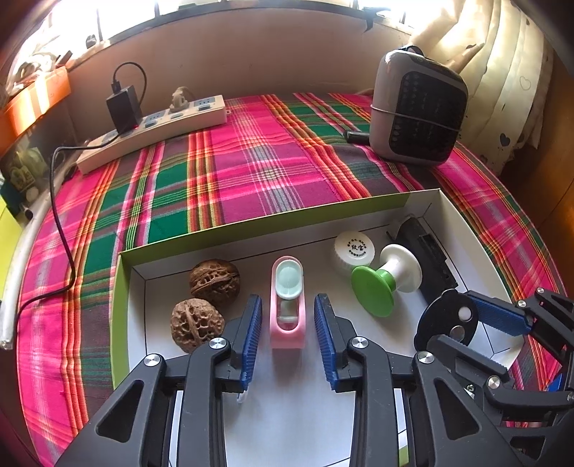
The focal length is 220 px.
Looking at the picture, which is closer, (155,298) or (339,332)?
(339,332)

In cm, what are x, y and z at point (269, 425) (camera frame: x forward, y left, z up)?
(8.8, 0.9, -9.6)

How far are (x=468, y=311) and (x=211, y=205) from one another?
20.4 cm

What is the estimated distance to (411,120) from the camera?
173 mm

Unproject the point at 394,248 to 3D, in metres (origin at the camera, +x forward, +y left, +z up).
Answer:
(0.119, -0.063, -0.002)

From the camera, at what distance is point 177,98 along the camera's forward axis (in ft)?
0.801

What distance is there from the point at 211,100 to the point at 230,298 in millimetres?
307

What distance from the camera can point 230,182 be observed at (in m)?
0.192

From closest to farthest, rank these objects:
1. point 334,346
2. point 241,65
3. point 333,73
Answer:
point 334,346
point 241,65
point 333,73

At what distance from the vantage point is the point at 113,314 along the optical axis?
0.085 m

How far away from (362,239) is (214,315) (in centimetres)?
9.7

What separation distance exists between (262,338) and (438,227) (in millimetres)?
163

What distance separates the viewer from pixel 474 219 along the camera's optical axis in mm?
180

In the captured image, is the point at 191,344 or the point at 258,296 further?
the point at 258,296

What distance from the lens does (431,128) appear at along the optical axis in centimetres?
17.6

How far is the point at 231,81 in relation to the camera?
13.96 inches

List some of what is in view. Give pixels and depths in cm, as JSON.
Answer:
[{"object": "shallow white box", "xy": [466, 230], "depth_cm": 12.6}, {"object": "white power strip", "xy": [154, 129], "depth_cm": 23.2}, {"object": "green-and-white spool", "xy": [385, 278], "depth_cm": 11.0}, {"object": "small pink case", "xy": [287, 305], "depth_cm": 10.9}, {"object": "pink-and-green plaid cloth", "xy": [251, 161], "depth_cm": 20.8}, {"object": "grey fan heater", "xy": [418, 107], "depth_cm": 16.1}]

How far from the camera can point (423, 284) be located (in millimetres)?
127
